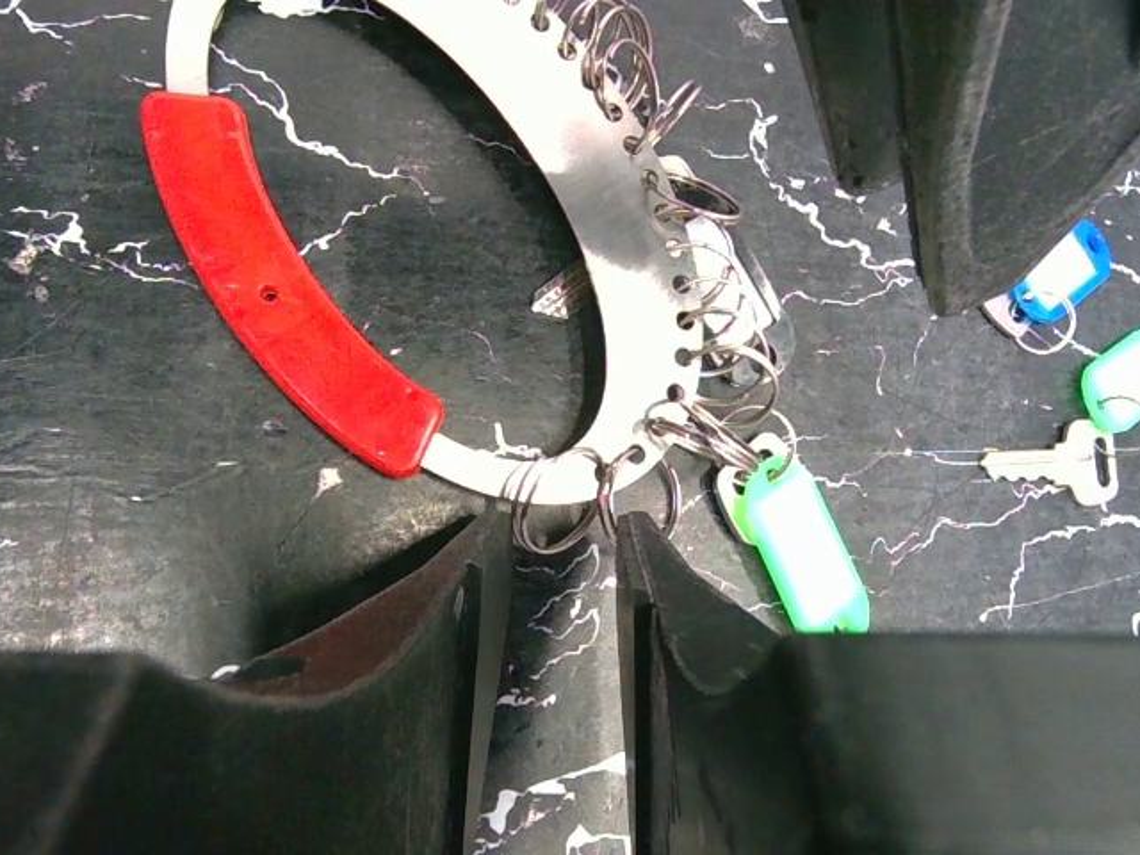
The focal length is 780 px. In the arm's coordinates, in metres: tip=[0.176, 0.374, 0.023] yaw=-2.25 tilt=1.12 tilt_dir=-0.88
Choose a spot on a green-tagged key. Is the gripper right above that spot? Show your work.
Green-tagged key: pixel (777, 512)
Spot straight below the gripper: (543, 530)
Offset right in the image: about 0.053 m
Offset up in the image: about 0.004 m
Image right, in the arm's axes = (cos(yaw), sin(yaw)) = (cos(-2.25), sin(-2.25)) = (-0.628, -0.778)
Image up, in the arm's axes = (-sin(yaw), cos(yaw)) = (0.778, -0.628)
Move = offset right * image right + offset up * image up = 0.053 * (-0.628, -0.778) + 0.004 * (0.778, -0.628) = (-0.030, -0.044) m
Target = tip + move = (0.176, 0.374) + (-0.030, -0.044) = (0.146, 0.330) m
Length of the move = sqrt((-0.030)^2 + (-0.044)^2) = 0.053 m
Lined up (within 0.02 m)? 0.053 >= 0.02, so no
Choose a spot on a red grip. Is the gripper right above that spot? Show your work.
Red grip: pixel (358, 396)
Spot straight below the gripper: (543, 530)
Offset right in the image: about -0.038 m
Offset up in the image: about 0.023 m
Image right, in the arm's axes = (cos(yaw), sin(yaw)) = (cos(-2.25), sin(-2.25)) = (-0.628, -0.778)
Image up, in the arm's axes = (-sin(yaw), cos(yaw)) = (0.778, -0.628)
Move = offset right * image right + offset up * image up = -0.038 * (-0.628, -0.778) + 0.023 * (0.778, -0.628) = (0.042, 0.015) m
Target = tip + move = (0.176, 0.374) + (0.042, 0.015) = (0.218, 0.389) m
Length of the move = sqrt(0.042^2 + 0.015^2) = 0.045 m
Lined up (within 0.02 m)? 0.045 >= 0.02, so no
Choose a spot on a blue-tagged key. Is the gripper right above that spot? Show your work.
Blue-tagged key: pixel (1071, 271)
Spot straight below the gripper: (543, 530)
Offset right in the image: about 0.162 m
Offset up in the image: about 0.079 m
Image right, in the arm's axes = (cos(yaw), sin(yaw)) = (cos(-2.25), sin(-2.25)) = (-0.628, -0.778)
Image up, in the arm's axes = (-sin(yaw), cos(yaw)) = (0.778, -0.628)
Move = offset right * image right + offset up * image up = 0.162 * (-0.628, -0.778) + 0.079 * (0.778, -0.628) = (-0.040, -0.176) m
Target = tip + move = (0.176, 0.374) + (-0.040, -0.176) = (0.136, 0.198) m
Length of the move = sqrt((-0.040)^2 + (-0.176)^2) = 0.180 m
Lined up (within 0.02 m)? 0.180 >= 0.02, so no
